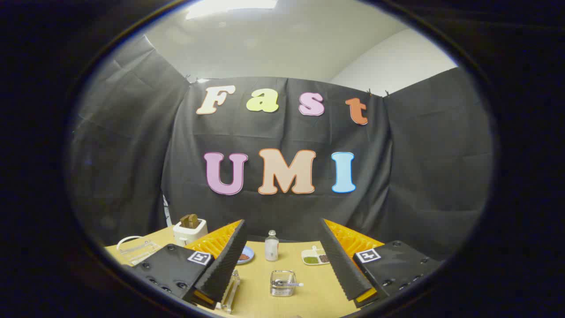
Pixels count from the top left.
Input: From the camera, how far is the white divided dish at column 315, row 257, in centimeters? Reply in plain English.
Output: Along the camera's viewing axis, the white divided dish at column 315, row 257 is 56.5 cm out.
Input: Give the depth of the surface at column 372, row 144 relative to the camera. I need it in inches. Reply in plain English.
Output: The surface at column 372, row 144 sits 39.6 in from the camera.
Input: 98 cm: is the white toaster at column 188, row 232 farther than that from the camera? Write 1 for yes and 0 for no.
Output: 0
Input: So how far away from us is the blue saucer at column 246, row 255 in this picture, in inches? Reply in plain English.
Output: Relative to the camera, the blue saucer at column 246, row 255 sits at a depth of 21.9 in.
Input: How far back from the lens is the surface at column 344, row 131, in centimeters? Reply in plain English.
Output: From where the picture was taken, the surface at column 344, row 131 is about 102.0 cm away.
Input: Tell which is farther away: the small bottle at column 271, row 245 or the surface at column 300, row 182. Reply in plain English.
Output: Of the small bottle at column 271, row 245 and the surface at column 300, row 182, the one sitting further away is the surface at column 300, row 182.
